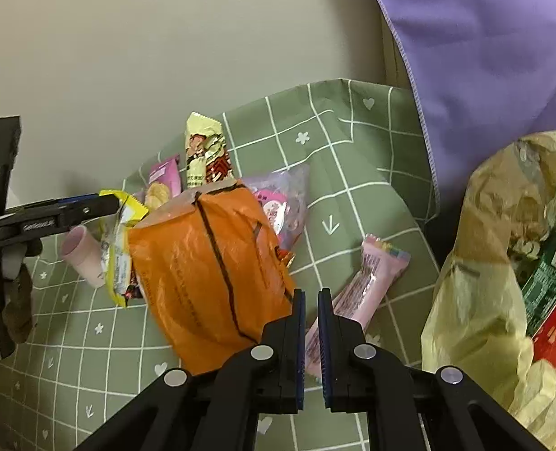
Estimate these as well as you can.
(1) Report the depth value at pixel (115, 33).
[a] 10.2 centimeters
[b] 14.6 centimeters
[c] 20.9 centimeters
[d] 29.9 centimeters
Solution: c
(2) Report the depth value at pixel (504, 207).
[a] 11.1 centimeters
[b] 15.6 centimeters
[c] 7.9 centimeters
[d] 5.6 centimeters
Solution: a
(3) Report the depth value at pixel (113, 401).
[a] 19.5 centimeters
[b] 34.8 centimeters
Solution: a
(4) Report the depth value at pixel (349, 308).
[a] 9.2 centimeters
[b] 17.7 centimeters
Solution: b
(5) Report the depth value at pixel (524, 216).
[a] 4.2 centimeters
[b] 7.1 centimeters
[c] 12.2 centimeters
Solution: c
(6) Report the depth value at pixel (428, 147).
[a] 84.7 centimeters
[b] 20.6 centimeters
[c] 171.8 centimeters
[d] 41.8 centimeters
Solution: b
